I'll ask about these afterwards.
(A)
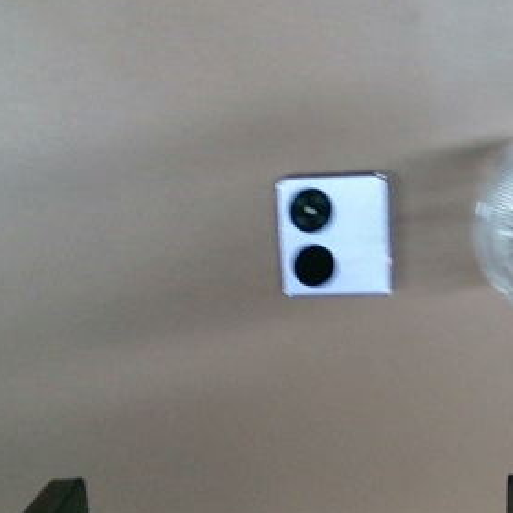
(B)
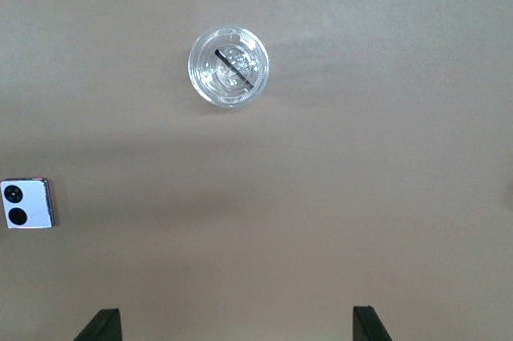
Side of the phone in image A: right.
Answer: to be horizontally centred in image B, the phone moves right.
